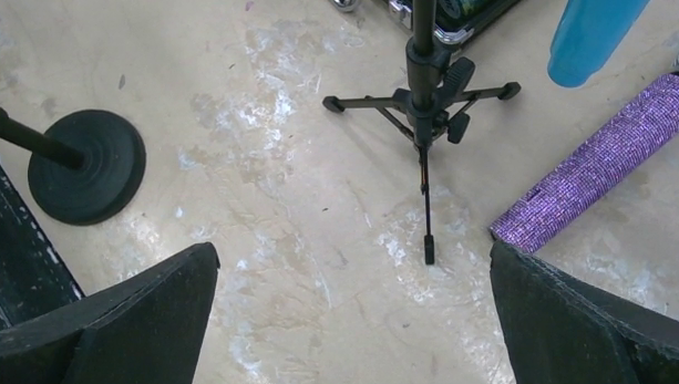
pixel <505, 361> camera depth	14.0 in.
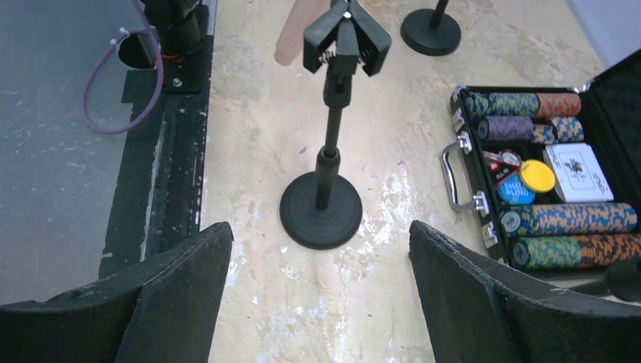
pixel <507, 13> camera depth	27.3 in.
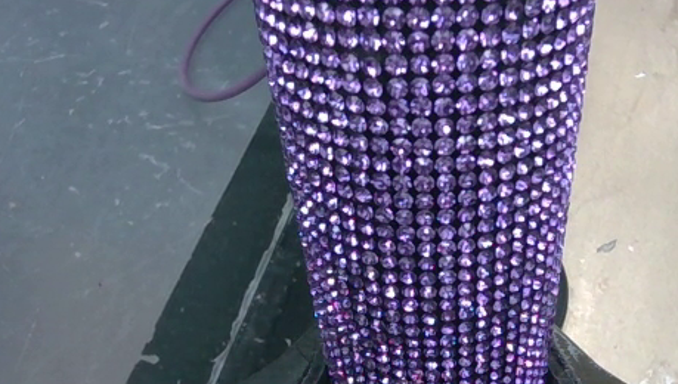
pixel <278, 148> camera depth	18.1 in.
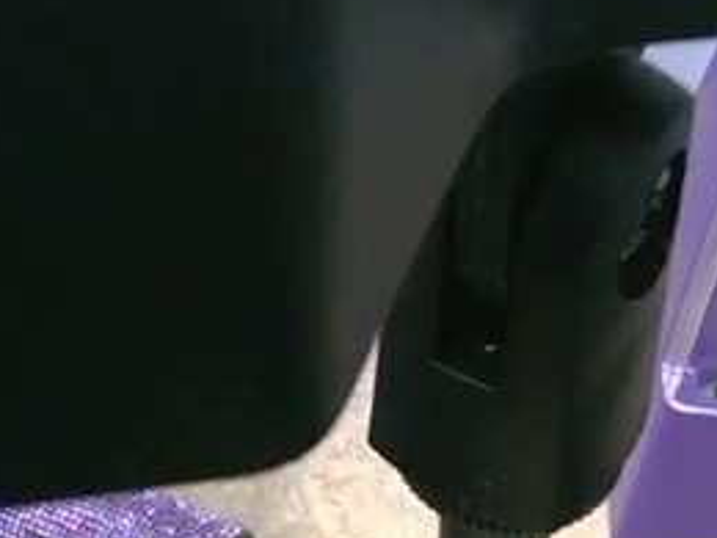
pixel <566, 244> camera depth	3.1 in.
